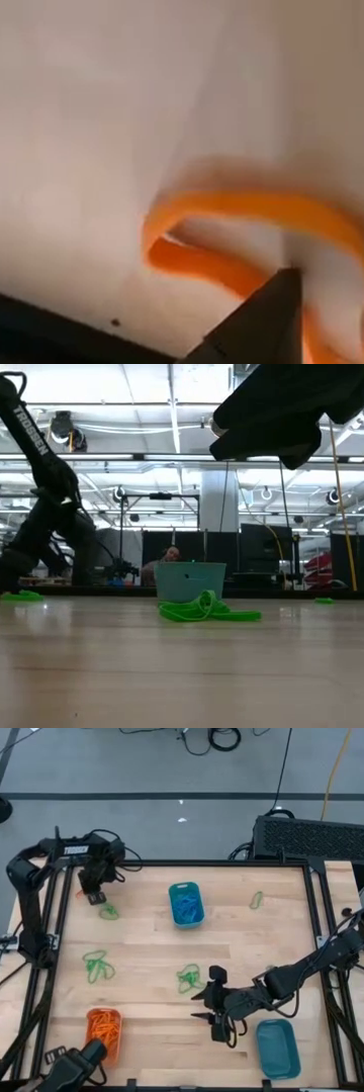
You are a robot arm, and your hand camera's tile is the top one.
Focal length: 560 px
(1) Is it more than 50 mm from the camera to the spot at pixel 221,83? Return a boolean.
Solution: true
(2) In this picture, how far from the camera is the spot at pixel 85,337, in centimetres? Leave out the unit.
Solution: 13.6
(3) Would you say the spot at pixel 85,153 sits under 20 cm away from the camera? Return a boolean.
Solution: true
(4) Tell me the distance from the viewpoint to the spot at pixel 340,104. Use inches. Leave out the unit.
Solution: 2.7
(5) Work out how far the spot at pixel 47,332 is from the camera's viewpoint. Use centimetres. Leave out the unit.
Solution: 13.5
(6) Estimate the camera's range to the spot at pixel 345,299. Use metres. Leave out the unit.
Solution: 0.099
